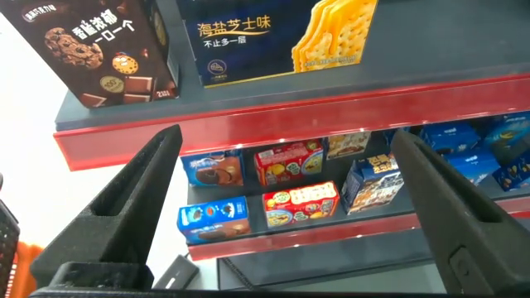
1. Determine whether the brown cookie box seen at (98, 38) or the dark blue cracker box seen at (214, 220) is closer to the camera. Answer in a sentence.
In the depth comparison of the brown cookie box seen at (98, 38) and the dark blue cracker box seen at (214, 220), the closer one is the brown cookie box.
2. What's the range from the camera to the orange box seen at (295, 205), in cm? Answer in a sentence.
The orange box seen at (295, 205) appears at a camera distance of 50.3 cm.
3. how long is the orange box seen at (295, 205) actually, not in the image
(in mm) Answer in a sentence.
Based on the photo, the length of the orange box seen at (295, 205) is estimated at 140 mm.
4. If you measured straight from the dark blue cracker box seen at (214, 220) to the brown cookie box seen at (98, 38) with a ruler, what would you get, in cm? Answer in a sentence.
The distance separating the dark blue cracker box seen at (214, 220) and the brown cookie box seen at (98, 38) is roughly 36.3 cm.
